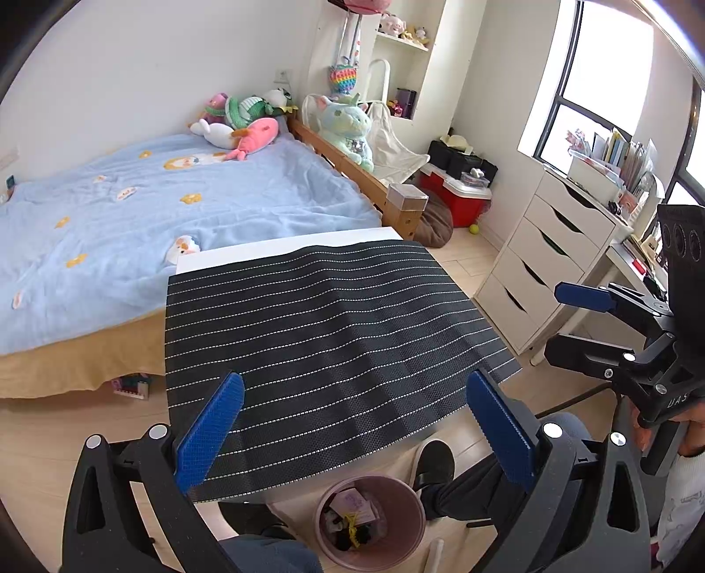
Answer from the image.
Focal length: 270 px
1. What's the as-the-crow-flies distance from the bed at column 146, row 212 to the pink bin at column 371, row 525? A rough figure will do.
979 millimetres
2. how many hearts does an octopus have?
an octopus has three hearts.
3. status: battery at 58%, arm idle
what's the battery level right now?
the battery is at 58%.
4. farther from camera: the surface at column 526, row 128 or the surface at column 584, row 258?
the surface at column 526, row 128
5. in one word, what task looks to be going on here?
tidying
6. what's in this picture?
a bright bedroom with a blue-covered bed and stuffed toys, a black mat with white dashed lines on a white surface, a white chest of drawers by a window, and gripper jaws with blue pads in front.
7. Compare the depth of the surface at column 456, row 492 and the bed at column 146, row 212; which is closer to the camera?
the surface at column 456, row 492
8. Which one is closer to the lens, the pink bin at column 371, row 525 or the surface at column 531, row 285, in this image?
the pink bin at column 371, row 525
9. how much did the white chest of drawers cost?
i can't tell what it cost from a photo.
